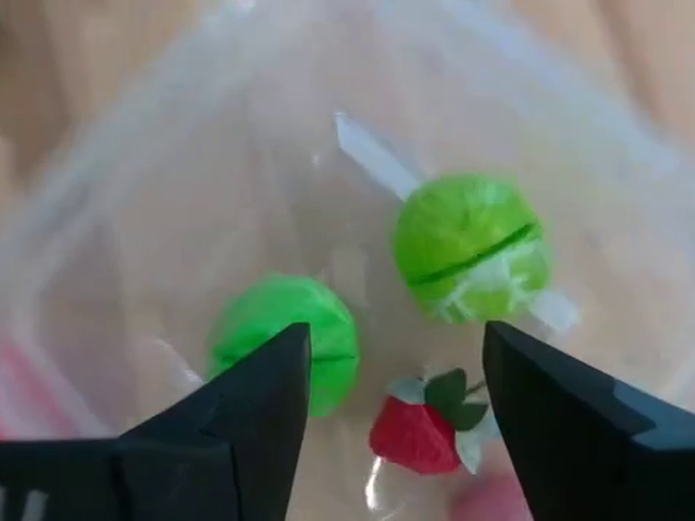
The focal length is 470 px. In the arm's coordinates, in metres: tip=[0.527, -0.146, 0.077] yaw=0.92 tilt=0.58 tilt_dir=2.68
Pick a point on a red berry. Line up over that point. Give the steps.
Red berry: at (412, 436)
Where the gripper would land: (409, 349)
Gap right in the image ≈ 0.000 m
Gap up in the image ≈ -0.029 m
Image right, in the arm's axes = (cos(yaw), sin(yaw)) = (cos(0.92), sin(0.92)) = (0.606, 0.796)
Image up, in the arm's axes = (-sin(yaw), cos(yaw)) = (-0.796, 0.606)
Move = gap right · image right + gap up · image up = 0.000 · (0.606, 0.796) + (-0.029) · (-0.796, 0.606) = (0.023, -0.018) m
Goal = tip + move = (0.527, -0.146) + (0.023, -0.018) = (0.550, -0.164) m
Length of the move = √(0.023² + (-0.018)²) = 0.029 m
Lined up before the move (within 0.02 m)? 0.029 ≥ 0.02, so no
